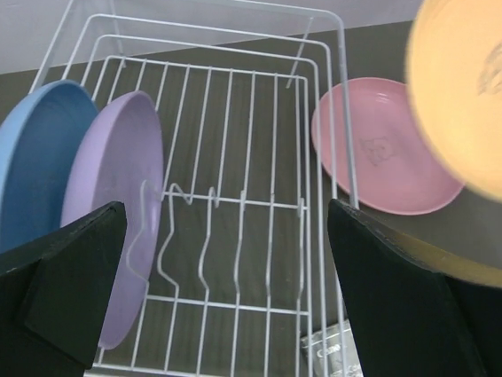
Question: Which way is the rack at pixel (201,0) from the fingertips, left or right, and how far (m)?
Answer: Left 0.03 m

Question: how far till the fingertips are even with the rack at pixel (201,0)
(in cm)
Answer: 36 cm

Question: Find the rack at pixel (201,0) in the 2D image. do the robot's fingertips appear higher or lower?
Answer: Lower

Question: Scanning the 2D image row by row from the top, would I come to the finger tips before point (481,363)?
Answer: Yes

